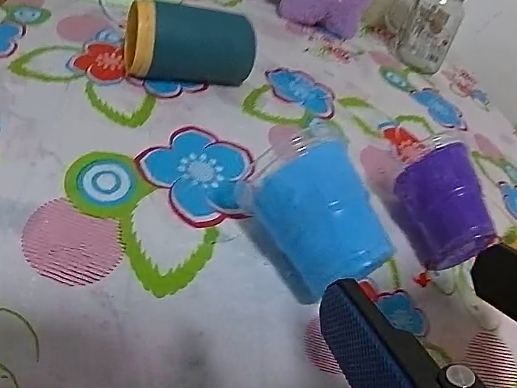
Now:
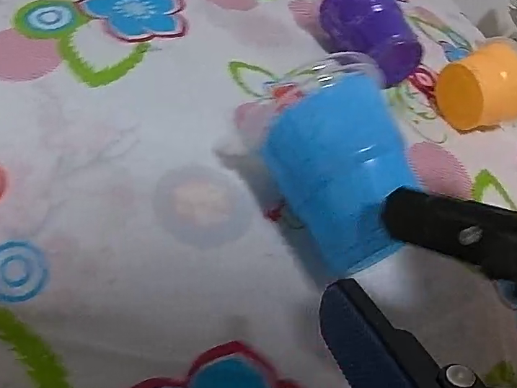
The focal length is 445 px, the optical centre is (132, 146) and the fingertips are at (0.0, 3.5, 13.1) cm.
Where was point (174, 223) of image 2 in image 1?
out of view
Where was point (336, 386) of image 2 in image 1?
out of view
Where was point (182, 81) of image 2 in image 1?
[253, 285]
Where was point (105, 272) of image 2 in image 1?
out of view
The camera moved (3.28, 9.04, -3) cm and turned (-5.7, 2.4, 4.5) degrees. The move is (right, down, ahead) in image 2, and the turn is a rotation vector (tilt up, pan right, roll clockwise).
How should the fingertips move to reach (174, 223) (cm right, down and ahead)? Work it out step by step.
In image 1: out of view, so can't triangulate
Depth ≈ 19.7 cm
Right of the camera = (x - centre x) × depth / focal length = (174 - 132) × 19.7 / 445 = 1.9 cm
Down from the camera = (y - centre y) × depth / focal length = (223 - 146) × 19.7 / 445 = 3.4 cm
From the fingertips = (right, down, depth) - fingertips = (1.9, 3.4, 19.7) - (0.0, 3.5, 13.1) = (1.9, -0.1, 6.6) cm
Would closing now pinch that exact spot? no
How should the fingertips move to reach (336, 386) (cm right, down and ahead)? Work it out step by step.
In image 1: out of view, so can't triangulate
Depth ≈ 14.6 cm
Right of the camera ≈ 8.2 cm
Down from the camera ≈ 9.7 cm
From the fingertips = (right, down, depth) - fingertips = (8.2, 9.7, 14.6) - (0.0, 3.5, 13.1) = (8.2, 6.2, 1.5) cm
Would closing now pinch that exact spot? no
